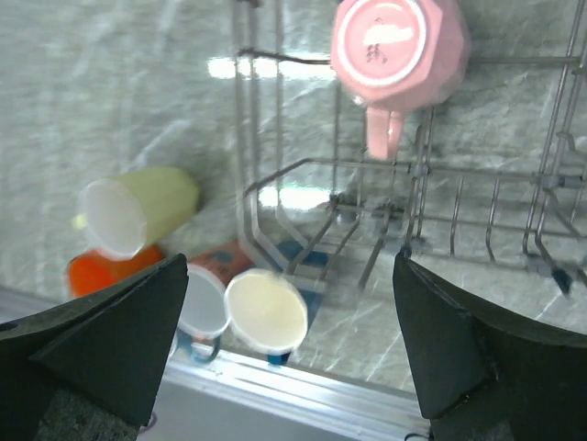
Looking at a see-through print of this image from the printed side, is the handle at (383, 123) to the right or left of the orange cup at (93, 271)?
Answer: right
In a mirror-image copy of this picture, where would the yellow-green cup at (163, 188) be relative to the pink cup at (398, 50): right or left?
Answer: right
If this photo were flipped upside down, would the pink cup at (398, 50) appear below the yellow-green cup at (163, 188)?
Answer: yes
Which direction of camera yaw, left or right, would bring the pink cup at (398, 50) closer to the middle of the image?
Answer: right
Judged from the camera's view, is the sentence 'the yellow-green cup at (163, 188) is not on the gripper's left' true or false?
Answer: false
If the next step is backing off from the handle, which way, right or left in the camera image, should the gripper head?
Answer: left
